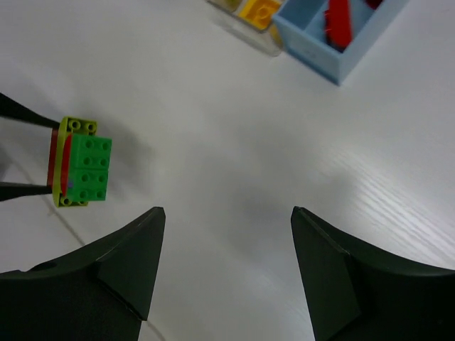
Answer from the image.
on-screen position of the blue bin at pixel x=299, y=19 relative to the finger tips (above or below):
above
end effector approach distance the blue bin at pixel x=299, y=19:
22.2 centimeters
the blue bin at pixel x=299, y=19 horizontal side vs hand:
right
